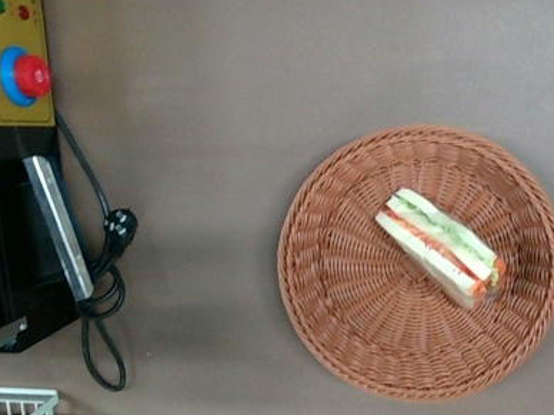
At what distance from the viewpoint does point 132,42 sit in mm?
654

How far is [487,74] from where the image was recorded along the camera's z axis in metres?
0.571

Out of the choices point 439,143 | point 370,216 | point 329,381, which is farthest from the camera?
point 329,381

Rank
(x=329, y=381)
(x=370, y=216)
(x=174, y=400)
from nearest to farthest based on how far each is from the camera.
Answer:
1. (x=370, y=216)
2. (x=329, y=381)
3. (x=174, y=400)

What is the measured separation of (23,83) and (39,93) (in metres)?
0.024

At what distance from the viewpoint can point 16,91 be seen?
617 mm

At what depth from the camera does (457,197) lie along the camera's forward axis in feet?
1.912

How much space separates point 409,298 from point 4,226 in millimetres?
431

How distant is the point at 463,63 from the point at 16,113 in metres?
0.470

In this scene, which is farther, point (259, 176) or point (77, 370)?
point (77, 370)

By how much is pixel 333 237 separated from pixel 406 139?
0.141m

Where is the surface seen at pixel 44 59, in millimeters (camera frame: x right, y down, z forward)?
(-256, -164, 666)

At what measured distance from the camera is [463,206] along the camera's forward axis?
22.93 inches

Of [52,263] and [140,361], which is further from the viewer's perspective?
[140,361]

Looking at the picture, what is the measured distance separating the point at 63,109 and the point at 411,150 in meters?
0.404

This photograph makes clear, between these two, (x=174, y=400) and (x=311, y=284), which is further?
(x=174, y=400)

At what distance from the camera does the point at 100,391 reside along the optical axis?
72.7 cm

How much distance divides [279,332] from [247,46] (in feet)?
1.083

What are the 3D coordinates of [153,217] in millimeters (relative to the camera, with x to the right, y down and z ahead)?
(-143, 13, 677)

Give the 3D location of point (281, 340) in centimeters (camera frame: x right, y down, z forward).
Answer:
(0.7, 16.0, 66.2)

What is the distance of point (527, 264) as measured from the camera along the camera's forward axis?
1.843 feet

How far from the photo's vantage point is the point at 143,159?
0.670 meters

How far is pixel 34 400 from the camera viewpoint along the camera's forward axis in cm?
74.1
